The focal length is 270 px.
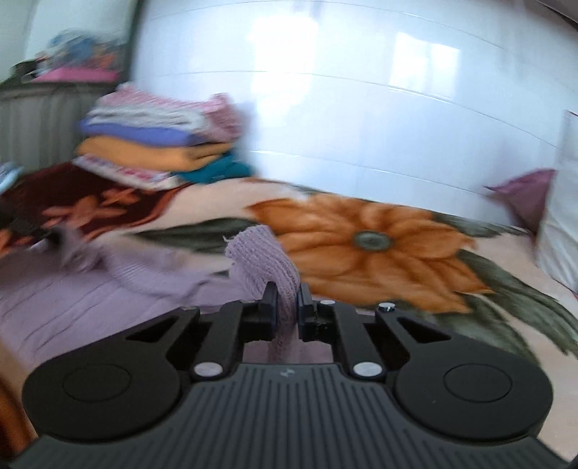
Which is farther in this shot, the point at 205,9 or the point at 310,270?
the point at 205,9

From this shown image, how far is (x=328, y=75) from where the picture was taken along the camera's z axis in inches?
26.28

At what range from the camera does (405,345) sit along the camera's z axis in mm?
63

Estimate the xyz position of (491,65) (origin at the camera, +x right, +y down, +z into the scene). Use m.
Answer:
(0.604, -0.480, 0.525)

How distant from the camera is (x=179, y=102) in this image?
25.10 inches

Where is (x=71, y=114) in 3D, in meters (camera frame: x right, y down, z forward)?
(-0.691, -0.353, 0.596)

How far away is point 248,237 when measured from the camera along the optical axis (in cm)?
14.9

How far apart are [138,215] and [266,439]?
543 mm

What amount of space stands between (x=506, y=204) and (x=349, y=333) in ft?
2.98

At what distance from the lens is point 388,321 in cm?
7.9

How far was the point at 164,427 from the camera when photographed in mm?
36

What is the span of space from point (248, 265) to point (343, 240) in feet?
1.19

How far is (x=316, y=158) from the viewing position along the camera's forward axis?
76.5 centimetres

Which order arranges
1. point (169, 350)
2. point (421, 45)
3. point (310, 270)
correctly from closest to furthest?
point (169, 350) < point (310, 270) < point (421, 45)

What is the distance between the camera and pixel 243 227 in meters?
0.50

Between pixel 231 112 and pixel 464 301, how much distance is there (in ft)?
2.25

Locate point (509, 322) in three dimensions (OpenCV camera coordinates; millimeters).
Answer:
(290, 128, 250)

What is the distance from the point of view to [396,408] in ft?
0.14

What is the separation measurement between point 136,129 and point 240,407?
725mm

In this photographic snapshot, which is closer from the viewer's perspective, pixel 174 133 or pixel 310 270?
pixel 310 270

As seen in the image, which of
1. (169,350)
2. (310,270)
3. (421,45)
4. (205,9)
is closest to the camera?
(169,350)

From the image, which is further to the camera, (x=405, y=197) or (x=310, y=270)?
(x=405, y=197)

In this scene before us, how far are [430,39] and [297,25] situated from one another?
387 millimetres
